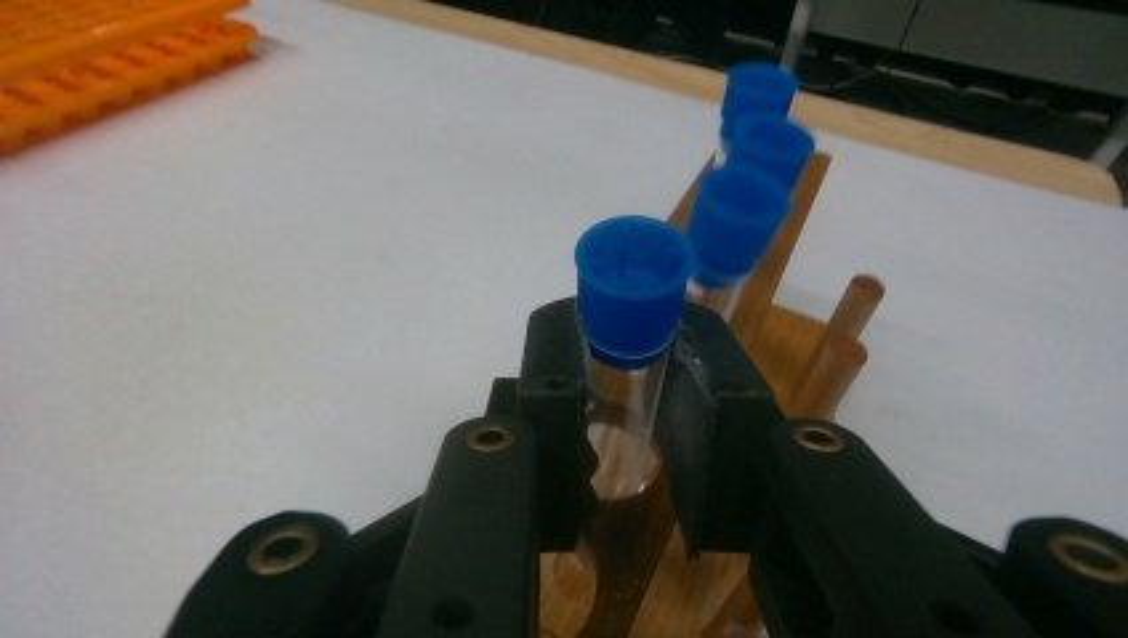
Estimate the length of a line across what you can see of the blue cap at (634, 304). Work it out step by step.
True size ≈ 2.0 cm
Edges: (634, 216), (634, 368)
Apparent size = 368 − 216 = 152 px
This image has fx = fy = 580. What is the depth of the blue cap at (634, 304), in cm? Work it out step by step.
Depth = focal length × true size / apparent size = 580 × 2.0 / 152 = 7.6 cm
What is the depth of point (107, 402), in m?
0.22
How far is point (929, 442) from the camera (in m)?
0.21
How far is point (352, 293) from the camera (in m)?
0.26
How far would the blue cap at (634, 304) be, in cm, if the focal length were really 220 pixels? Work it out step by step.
Depth = focal length × true size / apparent size = 220 × 2.0 / 152 = 2.9 cm
